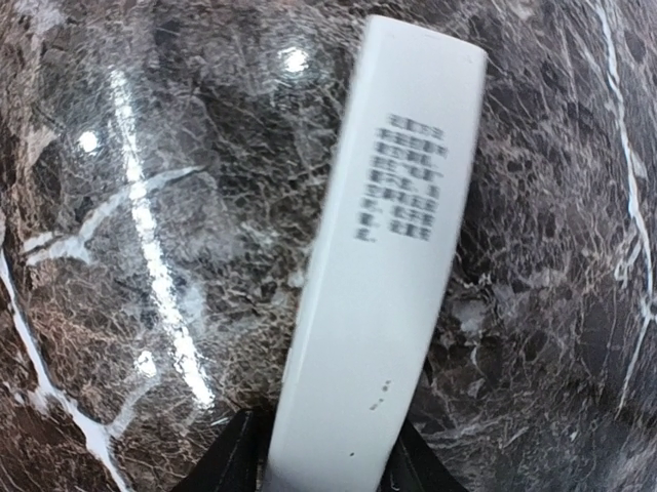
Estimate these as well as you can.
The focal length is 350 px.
**So how far away from us is the surface at 191,154 in this picture? Measure in mm.**
92 millimeters.

**Depth of the surface at 357,128 from the viewer? Measure in mm.**
68 millimeters.

**Compute the depth of the surface at 288,344 in camera coordinates. Measure in mm.**
95 millimeters.

**From this vantage point, how far off is the surface at 359,467? Measure in mm.**
72 millimeters.

**What's the depth of the surface at 149,177 in this frame? Measure in mm.**
92 millimeters.

**The surface at 568,405 is how far from the camera? Measure in mm.**
99 millimeters.

**Give the depth of the surface at 119,109 relative to the camera. Measure in mm.**
91 millimeters.

